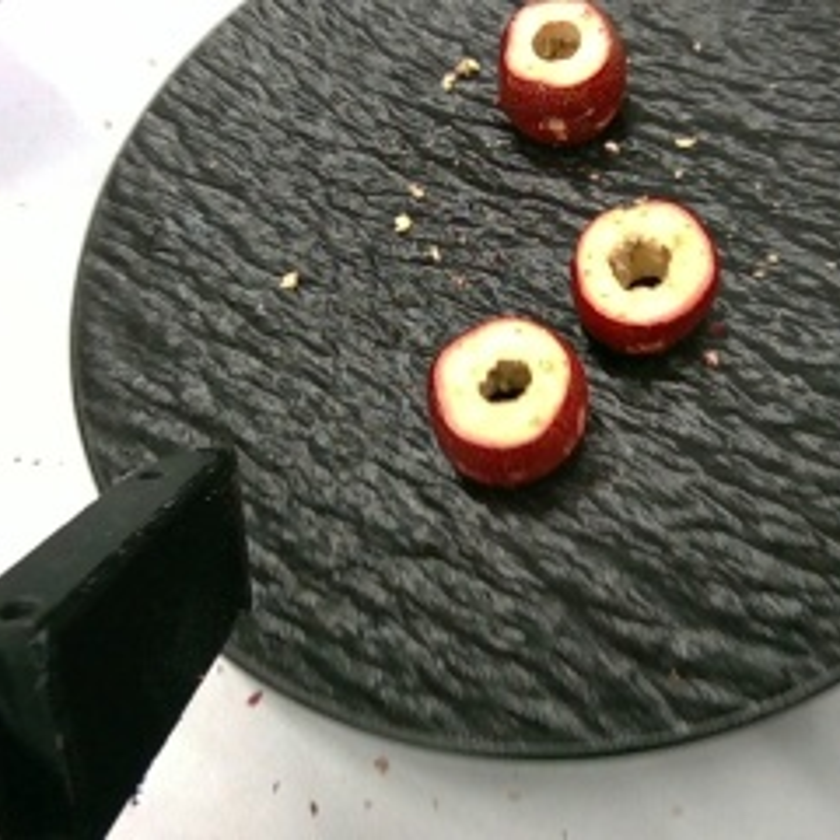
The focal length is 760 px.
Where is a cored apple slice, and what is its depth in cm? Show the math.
Location: (505, 390)
Edges: (472, 329), (544, 473)
Size in the image = √((544 - 472)² + (473 - 329)²) = 161 px
Physical size ≈ 3.0 cm
Depth = focal length · physical size / size in the image = 760 · 3.0 / 161 = 14.2 cm
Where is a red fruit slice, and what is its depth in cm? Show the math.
Location: (561, 57)
Edges: (502, 73), (624, 73)
Size in the image = 624 - 502 = 122 px
Physical size ≈ 2.7 cm
Depth = focal length · physical size / size in the image = 760 · 2.7 / 122 = 16.8 cm
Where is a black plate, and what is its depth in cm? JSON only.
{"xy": [610, 610], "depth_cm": 13.3}
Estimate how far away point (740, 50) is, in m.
0.175
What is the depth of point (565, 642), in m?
0.131
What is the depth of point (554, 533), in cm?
14.3
